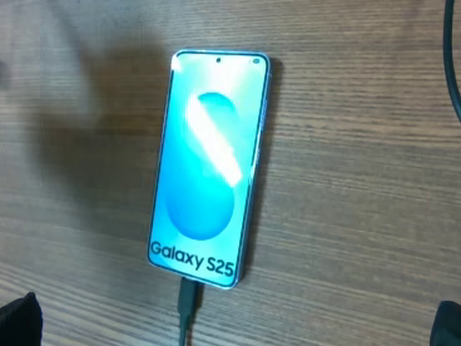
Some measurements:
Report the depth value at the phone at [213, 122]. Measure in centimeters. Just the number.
26.1
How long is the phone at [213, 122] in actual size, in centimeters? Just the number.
14.8
